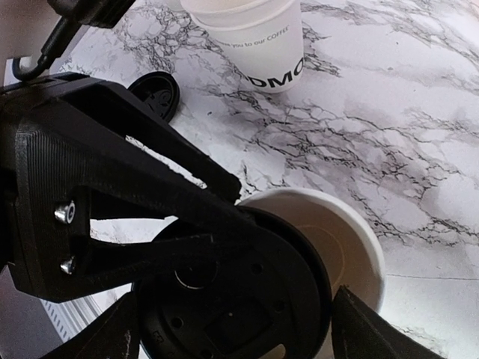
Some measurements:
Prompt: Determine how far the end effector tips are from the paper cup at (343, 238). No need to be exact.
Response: approx 6 centimetres

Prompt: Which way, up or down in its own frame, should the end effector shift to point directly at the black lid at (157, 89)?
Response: up

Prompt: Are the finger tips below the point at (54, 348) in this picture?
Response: no

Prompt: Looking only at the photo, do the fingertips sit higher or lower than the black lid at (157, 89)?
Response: lower

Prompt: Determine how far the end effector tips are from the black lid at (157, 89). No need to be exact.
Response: approx 29 centimetres

